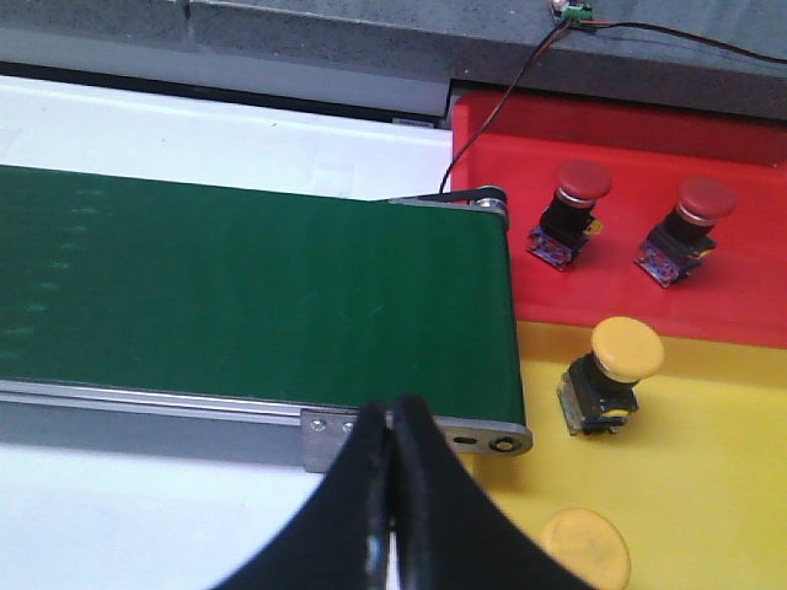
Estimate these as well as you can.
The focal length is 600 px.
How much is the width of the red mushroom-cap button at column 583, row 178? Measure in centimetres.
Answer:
Approximately 3.5 cm.
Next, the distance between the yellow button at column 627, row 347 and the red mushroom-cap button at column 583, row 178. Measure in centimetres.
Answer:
Estimated: 13.6 cm.
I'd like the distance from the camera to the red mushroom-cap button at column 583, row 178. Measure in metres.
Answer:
Maybe 0.408 m.
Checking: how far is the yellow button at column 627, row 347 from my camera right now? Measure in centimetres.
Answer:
The depth is 32.0 cm.
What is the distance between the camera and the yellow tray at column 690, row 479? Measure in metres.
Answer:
I'd estimate 0.356 m.
